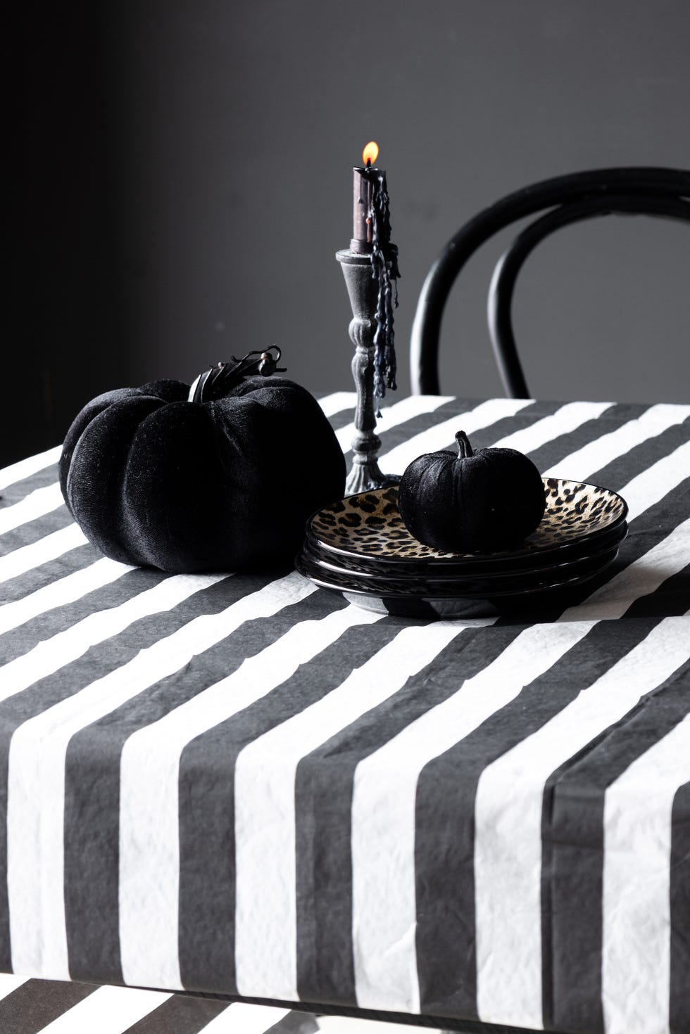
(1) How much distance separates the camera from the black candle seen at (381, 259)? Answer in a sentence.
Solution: Measured from the camera, the black candle seen at (381, 259) is 141.5cm away.
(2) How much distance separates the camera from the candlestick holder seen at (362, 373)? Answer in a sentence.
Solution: Measured from the camera, the candlestick holder seen at (362, 373) is 146.4cm away.
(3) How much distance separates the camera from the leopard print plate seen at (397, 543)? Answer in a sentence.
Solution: Measured from the camera, the leopard print plate seen at (397, 543) is 132.7cm away.
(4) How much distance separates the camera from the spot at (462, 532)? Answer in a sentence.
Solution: Measured from the camera, the spot at (462, 532) is 125.4cm away.
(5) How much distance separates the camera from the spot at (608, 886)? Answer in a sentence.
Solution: Measured from the camera, the spot at (608, 886) is 102.4cm away.
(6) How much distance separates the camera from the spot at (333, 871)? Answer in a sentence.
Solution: Measured from the camera, the spot at (333, 871) is 105.8cm away.
